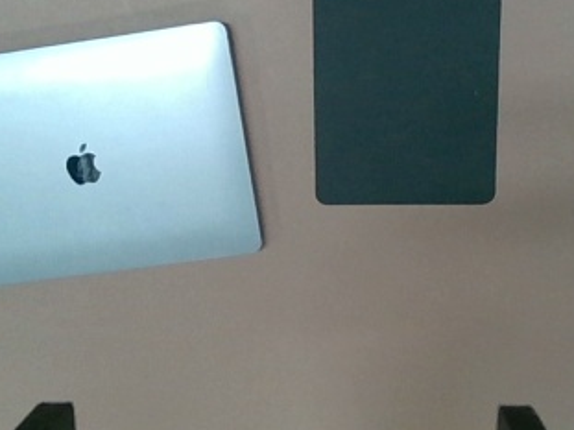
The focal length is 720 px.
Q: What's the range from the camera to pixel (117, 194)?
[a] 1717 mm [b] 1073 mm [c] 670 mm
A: c
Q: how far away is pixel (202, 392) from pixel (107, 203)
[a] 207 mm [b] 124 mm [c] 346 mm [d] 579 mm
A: a
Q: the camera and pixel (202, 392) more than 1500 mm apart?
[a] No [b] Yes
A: a
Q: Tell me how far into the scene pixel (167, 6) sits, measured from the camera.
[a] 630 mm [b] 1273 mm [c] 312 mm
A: a
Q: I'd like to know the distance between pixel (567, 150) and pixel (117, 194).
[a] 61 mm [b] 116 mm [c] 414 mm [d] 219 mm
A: c
